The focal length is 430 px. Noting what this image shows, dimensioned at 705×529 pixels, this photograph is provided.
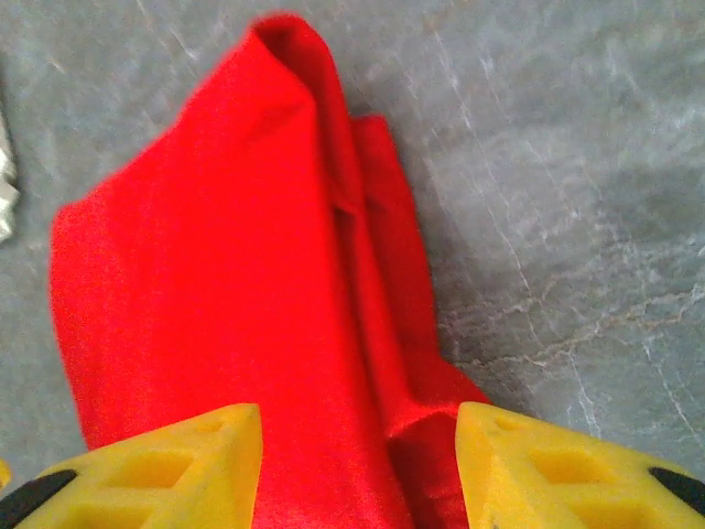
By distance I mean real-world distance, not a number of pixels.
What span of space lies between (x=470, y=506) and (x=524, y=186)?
9.9 centimetres

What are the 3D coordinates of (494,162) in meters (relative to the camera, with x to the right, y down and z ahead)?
(0.047, -0.034, 0.147)

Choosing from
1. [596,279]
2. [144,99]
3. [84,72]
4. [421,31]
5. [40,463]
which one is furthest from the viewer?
[40,463]

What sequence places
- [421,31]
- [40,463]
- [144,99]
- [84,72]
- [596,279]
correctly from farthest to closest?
[40,463] → [84,72] → [144,99] → [421,31] → [596,279]

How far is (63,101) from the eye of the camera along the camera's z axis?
11.60 inches

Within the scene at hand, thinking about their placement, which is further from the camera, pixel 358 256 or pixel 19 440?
pixel 19 440

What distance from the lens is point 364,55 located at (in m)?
0.168

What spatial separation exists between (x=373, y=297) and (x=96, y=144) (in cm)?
23.6

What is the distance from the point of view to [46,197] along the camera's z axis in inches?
12.69

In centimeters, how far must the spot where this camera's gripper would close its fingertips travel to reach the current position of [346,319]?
5.8

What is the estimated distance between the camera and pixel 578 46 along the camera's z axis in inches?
5.10

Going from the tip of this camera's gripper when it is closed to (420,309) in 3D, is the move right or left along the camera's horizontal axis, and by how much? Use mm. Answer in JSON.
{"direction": "right", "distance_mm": 23}

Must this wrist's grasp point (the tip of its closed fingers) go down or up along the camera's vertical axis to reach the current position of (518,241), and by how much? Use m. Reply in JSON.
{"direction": "up", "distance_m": 0.042}

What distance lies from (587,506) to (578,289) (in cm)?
9.3

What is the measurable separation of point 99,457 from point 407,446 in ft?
0.318

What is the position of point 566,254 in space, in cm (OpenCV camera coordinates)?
(6.7, -0.2, 13.8)

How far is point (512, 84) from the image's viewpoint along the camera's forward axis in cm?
14.1

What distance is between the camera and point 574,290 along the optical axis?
0.452 feet

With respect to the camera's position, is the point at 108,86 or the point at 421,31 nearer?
the point at 421,31

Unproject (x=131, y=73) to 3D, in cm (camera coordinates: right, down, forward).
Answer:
(-13.2, -11.0, 25.0)

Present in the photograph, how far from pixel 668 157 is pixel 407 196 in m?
0.080

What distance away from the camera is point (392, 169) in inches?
6.27

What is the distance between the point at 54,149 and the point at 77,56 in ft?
0.231

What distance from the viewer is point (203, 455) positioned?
0.222ft

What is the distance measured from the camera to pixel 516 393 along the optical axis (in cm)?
15.1

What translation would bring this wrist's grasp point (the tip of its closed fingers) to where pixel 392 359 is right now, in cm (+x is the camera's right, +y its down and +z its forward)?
(1.1, -0.2, 4.9)

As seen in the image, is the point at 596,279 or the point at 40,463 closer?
the point at 596,279
